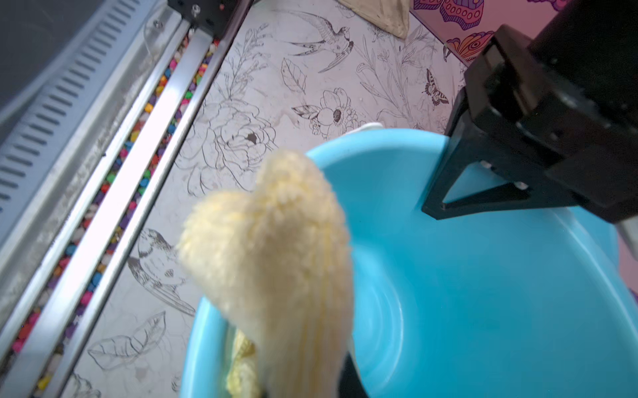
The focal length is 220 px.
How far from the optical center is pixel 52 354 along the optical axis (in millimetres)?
211

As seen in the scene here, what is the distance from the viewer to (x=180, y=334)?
0.25 m

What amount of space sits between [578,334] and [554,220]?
0.215 ft

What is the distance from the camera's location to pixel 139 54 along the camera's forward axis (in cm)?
27.0

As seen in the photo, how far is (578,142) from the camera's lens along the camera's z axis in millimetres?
82

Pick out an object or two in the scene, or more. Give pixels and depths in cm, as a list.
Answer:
- dull tan rag (379, 13): 45.3 cm

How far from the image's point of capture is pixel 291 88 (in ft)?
1.17

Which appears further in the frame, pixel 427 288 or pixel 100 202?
pixel 100 202

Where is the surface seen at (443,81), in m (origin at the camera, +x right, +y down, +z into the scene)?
(0.308, -0.253, 0.532)

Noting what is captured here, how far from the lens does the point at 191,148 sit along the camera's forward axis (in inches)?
11.21

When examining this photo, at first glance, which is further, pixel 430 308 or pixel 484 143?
pixel 430 308

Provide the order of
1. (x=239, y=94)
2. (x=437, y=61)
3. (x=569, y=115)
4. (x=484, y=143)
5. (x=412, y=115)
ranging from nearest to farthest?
(x=569, y=115) → (x=484, y=143) → (x=239, y=94) → (x=412, y=115) → (x=437, y=61)

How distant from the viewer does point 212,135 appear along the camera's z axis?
297mm

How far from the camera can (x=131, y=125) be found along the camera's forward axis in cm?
25.9

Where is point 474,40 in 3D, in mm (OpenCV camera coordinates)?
(434, -390, 604)

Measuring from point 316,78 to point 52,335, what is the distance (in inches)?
17.07

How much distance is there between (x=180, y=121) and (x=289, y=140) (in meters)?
0.14

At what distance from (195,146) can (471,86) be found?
288 mm
